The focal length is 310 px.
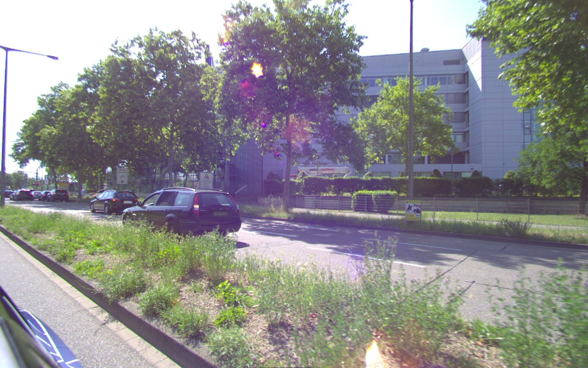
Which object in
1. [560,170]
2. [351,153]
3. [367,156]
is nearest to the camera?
[351,153]

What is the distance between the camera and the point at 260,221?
8.23m

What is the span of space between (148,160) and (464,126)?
55713 mm

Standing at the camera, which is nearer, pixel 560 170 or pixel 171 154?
pixel 560 170

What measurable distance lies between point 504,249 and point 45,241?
1187 centimetres

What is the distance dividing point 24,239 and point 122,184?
30.6 metres

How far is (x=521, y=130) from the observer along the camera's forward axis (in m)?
51.7

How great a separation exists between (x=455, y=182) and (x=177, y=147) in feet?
86.4

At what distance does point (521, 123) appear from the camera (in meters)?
52.0

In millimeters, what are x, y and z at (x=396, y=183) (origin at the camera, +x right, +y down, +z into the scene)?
(10179, 46, 29104)

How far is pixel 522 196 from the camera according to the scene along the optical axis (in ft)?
92.3

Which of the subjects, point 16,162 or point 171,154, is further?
point 16,162

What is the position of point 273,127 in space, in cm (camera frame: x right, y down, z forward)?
(-117, -389, 2187)

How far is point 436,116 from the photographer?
3702 cm

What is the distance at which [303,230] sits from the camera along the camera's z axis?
12.6m

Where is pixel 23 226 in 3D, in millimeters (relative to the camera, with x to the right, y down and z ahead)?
(-8338, 1318, 9583)

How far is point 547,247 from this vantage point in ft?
30.3

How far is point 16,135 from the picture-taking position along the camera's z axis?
5504 centimetres

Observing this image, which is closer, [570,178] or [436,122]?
[570,178]

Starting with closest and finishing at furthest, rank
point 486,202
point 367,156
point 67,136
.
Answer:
point 367,156, point 486,202, point 67,136

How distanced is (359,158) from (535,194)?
69.5 ft

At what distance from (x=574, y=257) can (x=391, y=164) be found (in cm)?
5550

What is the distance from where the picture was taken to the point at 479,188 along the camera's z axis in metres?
28.4
